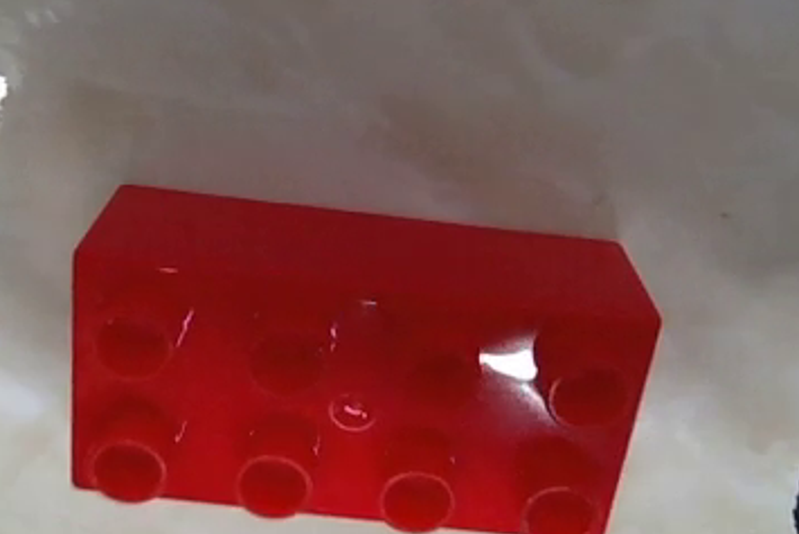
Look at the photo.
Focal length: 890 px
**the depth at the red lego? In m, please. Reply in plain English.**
Approximately 0.096 metres.

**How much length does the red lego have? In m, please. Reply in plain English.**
I'd guess 0.061 metres.

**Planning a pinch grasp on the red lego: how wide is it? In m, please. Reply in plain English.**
Close to 0.035 metres.

